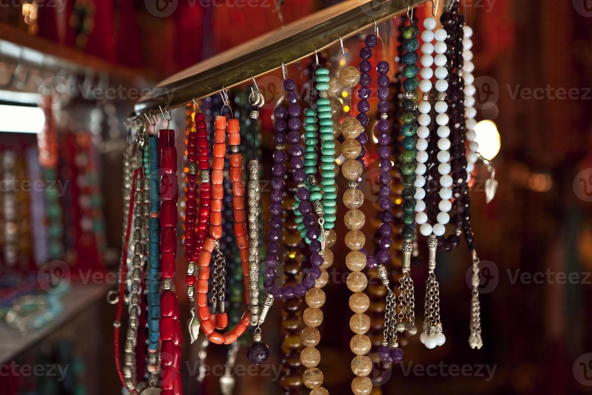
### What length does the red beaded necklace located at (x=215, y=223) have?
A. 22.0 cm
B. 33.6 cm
A

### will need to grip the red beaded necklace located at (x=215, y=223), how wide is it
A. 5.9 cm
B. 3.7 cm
A

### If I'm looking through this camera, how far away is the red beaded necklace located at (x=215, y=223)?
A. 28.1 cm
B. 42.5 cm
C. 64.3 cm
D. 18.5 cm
C

